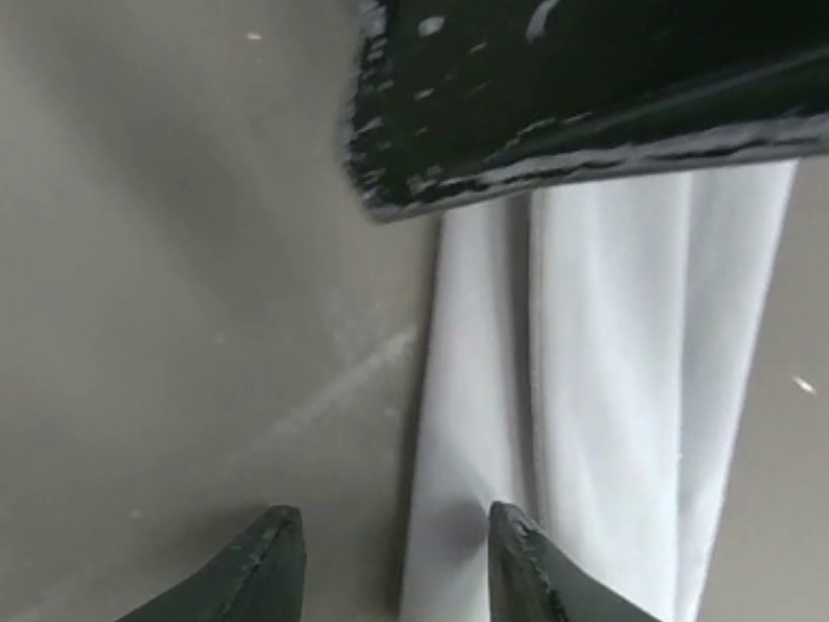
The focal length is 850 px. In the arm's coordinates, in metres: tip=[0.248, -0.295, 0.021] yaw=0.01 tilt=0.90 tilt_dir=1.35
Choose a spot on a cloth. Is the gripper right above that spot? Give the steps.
Cloth: pixel (594, 342)
Spot straight below the gripper: (380, 521)
Gap right in the picture: about 0.043 m
Gap up in the picture: about 0.035 m
Picture right, in the arm's axes = (cos(yaw), sin(yaw)) = (cos(0.01), sin(0.01)) = (1.000, 0.010)
Picture up, in the arm's axes = (-sin(yaw), cos(yaw)) = (-0.010, 1.000)
Move = gap right * picture right + gap up * picture up = 0.043 * (1.000, 0.010) + 0.035 * (-0.010, 1.000) = (0.043, 0.035) m
New position = tip + move = (0.248, -0.295) + (0.043, 0.035) = (0.291, -0.260) m
Distance to move = sqrt(0.043^2 + 0.035^2) = 0.055 m
Lined up (within 0.02 m)? 0.055 >= 0.02, so no
